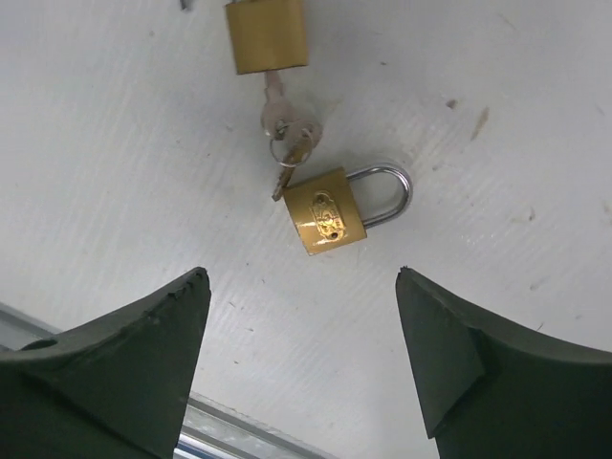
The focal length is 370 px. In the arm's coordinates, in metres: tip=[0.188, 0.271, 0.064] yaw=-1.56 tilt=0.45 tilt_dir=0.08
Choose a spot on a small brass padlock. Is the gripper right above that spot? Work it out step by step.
Small brass padlock: pixel (321, 206)
Going straight down, the gripper lands at: (307, 239)
Offset right in the picture ≈ 0.007 m
Offset up in the picture ≈ 0.017 m
Picture right, in the arm's axes = (cos(yaw), sin(yaw)) = (cos(-1.56), sin(-1.56)) = (0.011, -1.000)
Picture up, in the arm's axes = (-sin(yaw), cos(yaw)) = (1.000, 0.011)
Move = offset right * picture right + offset up * picture up = 0.007 * (0.011, -1.000) + 0.017 * (1.000, 0.011) = (0.017, -0.007) m
New position = tip + move = (0.188, 0.271) + (0.017, -0.007) = (0.205, 0.264) m
Length of the move = sqrt(0.017^2 + (-0.007)^2) = 0.018 m
Lined up (within 0.02 m)? 0.018 < 0.02, so yes
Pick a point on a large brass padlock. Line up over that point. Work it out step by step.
Large brass padlock: pixel (266, 28)
Going straight down, the gripper lands at: (307, 239)
Offset right in the picture ≈ -0.016 m
Offset up in the picture ≈ 0.090 m
Picture right, in the arm's axes = (cos(yaw), sin(yaw)) = (cos(-1.56), sin(-1.56)) = (0.011, -1.000)
Picture up, in the arm's axes = (-sin(yaw), cos(yaw)) = (1.000, 0.011)
Move = offset right * picture right + offset up * picture up = -0.016 * (0.011, -1.000) + 0.090 * (1.000, 0.011) = (0.090, 0.017) m
New position = tip + move = (0.188, 0.271) + (0.090, 0.017) = (0.278, 0.288) m
Length of the move = sqrt(0.090^2 + 0.017^2) = 0.092 m
Lined up before the move (within 0.02 m)? 0.092 >= 0.02, so no
